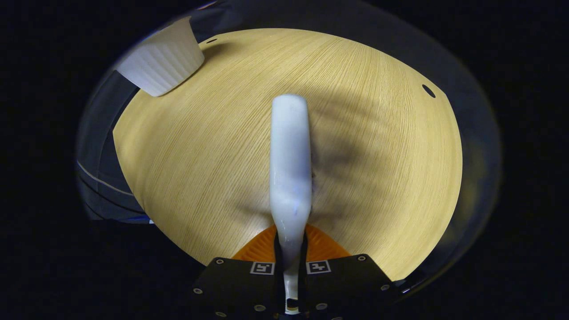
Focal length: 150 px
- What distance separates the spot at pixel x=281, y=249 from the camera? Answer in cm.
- 10 centimetres.
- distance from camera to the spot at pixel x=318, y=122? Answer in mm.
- 170 millimetres.
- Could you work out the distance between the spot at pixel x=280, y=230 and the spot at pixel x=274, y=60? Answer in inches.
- 12 inches.
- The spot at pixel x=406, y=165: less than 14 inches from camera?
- Yes.
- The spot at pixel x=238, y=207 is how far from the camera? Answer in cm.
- 16 centimetres.
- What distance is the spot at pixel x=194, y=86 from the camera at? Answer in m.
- 0.21 metres.
